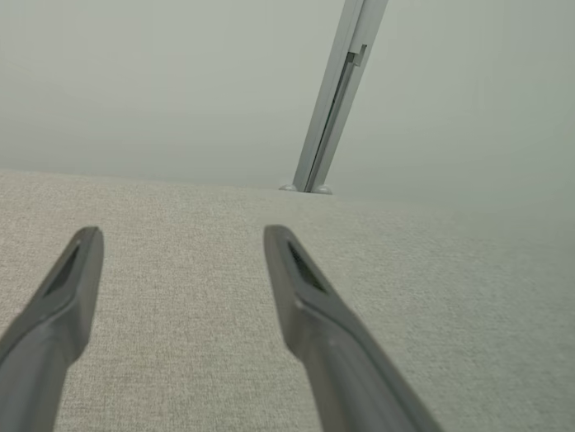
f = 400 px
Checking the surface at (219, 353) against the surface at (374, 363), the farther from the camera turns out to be the surface at (219, 353).
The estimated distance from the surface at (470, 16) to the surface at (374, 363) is 802 mm.
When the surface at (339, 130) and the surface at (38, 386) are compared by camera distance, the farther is the surface at (339, 130).
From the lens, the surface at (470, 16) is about 734 mm away.
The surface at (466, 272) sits 393 mm from the camera.
